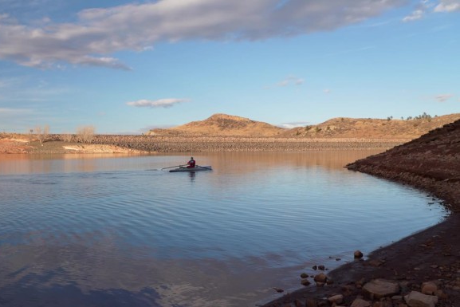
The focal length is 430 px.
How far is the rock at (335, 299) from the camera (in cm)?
788.3
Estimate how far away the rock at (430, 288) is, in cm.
773.4
